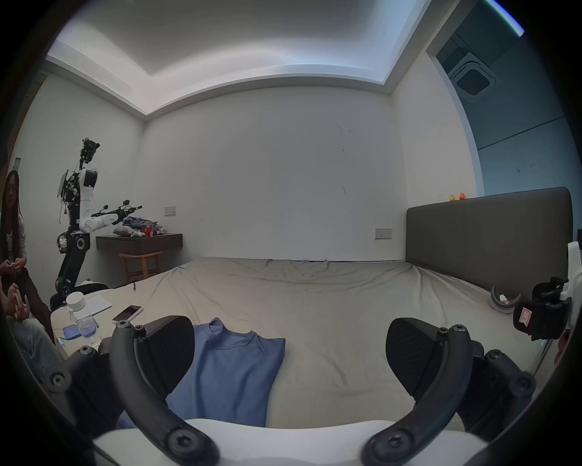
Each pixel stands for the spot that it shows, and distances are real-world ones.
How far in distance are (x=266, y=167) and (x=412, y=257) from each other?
156.2cm

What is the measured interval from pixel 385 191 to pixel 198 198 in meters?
1.82

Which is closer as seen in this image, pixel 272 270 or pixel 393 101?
pixel 272 270

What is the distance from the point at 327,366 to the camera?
32.7cm

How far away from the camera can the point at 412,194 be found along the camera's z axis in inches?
52.88

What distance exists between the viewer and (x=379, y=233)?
1.46 metres

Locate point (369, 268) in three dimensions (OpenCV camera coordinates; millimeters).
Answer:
(586, 262, 1195)

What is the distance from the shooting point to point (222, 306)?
630 millimetres

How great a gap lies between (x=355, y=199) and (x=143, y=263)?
187.8 centimetres

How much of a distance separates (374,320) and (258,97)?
6.996 ft

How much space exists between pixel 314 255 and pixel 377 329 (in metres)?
1.06

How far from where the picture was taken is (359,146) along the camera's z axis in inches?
56.31

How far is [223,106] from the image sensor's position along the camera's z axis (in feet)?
4.95

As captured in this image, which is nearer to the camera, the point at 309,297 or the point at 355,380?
the point at 355,380

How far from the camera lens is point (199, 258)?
1.59m

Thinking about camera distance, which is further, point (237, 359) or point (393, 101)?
point (393, 101)

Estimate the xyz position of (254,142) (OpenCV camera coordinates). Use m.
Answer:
(-0.356, -0.890, 1.499)

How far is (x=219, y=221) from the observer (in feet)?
5.10

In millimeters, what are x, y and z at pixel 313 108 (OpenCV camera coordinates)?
(223, -1271, 1443)

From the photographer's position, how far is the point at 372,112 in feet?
4.56

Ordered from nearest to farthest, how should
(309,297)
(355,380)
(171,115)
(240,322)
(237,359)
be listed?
(355,380), (237,359), (240,322), (309,297), (171,115)

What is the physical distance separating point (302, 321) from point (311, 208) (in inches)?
43.08

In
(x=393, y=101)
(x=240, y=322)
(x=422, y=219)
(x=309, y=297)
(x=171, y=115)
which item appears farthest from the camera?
(x=171, y=115)
